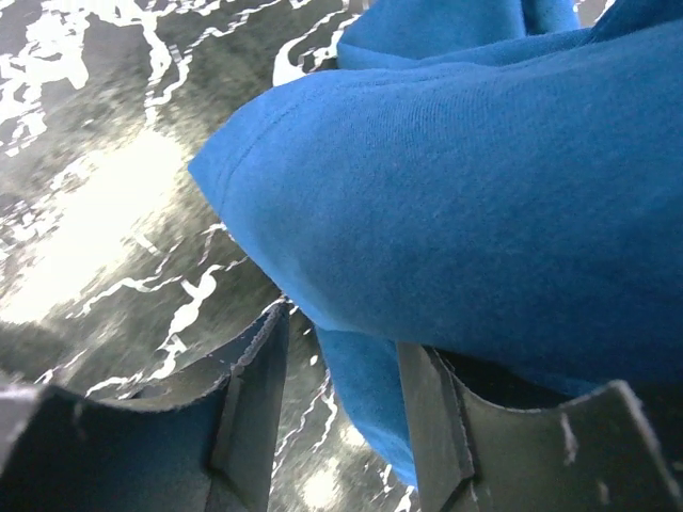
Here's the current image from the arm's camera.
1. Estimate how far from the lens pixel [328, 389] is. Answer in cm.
21.2 cm
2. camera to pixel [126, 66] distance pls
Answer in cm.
17.1 cm
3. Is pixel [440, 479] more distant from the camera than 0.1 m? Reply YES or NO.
NO
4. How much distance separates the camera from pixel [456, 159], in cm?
9.2 cm
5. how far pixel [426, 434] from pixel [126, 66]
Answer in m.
0.179 m
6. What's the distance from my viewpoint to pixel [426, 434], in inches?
3.6 in
